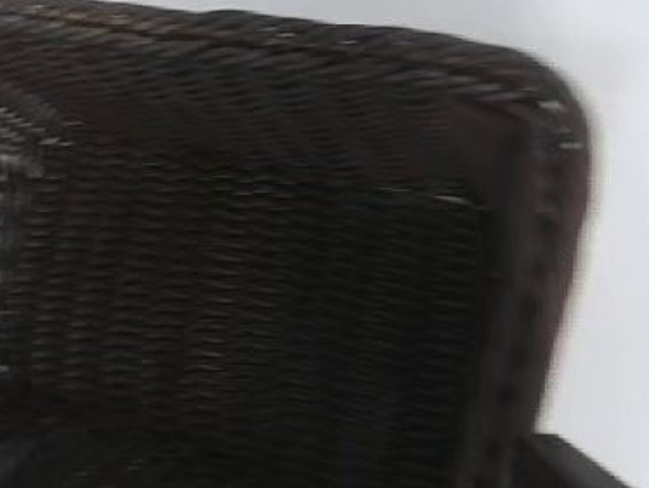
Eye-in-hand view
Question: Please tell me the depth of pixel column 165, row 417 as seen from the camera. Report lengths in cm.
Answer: approximately 36.5 cm

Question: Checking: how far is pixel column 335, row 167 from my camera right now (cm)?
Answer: approximately 34.5 cm

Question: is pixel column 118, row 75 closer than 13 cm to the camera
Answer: no

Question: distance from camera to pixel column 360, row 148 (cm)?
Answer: approximately 31.7 cm

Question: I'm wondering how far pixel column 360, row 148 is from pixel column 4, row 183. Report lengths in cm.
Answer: approximately 18.0 cm

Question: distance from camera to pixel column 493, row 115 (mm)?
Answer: approximately 235 mm

